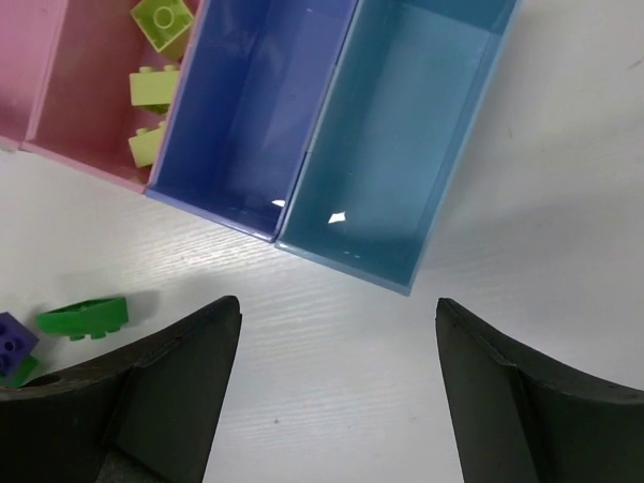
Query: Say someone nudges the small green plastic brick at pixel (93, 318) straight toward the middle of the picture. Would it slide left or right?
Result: right
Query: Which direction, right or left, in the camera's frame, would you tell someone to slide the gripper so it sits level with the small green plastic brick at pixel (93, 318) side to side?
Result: left
